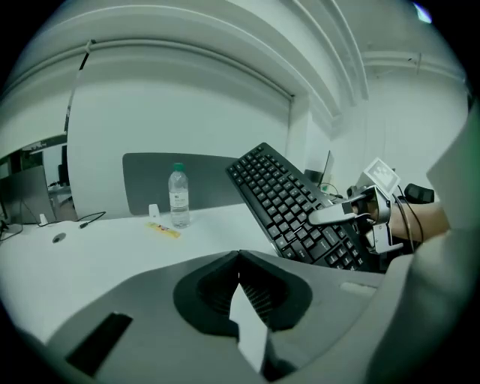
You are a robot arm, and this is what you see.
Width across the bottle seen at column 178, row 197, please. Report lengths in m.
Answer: 0.060 meters
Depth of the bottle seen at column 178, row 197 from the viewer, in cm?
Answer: 33.0 centimeters
